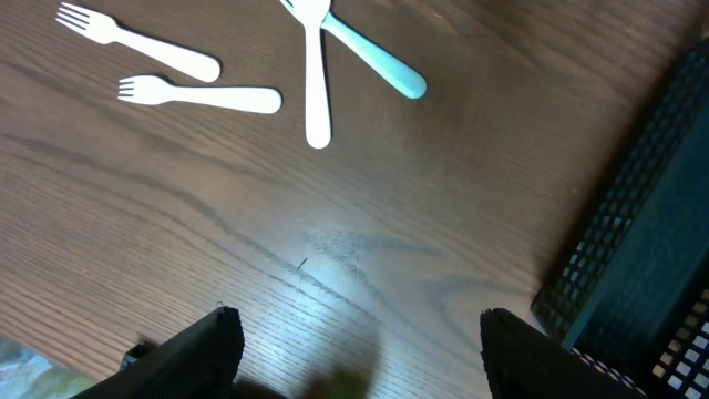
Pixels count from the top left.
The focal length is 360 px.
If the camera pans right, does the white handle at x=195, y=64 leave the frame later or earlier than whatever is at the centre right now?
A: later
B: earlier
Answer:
B
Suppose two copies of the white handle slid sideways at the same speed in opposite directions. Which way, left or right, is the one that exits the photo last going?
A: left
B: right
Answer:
B
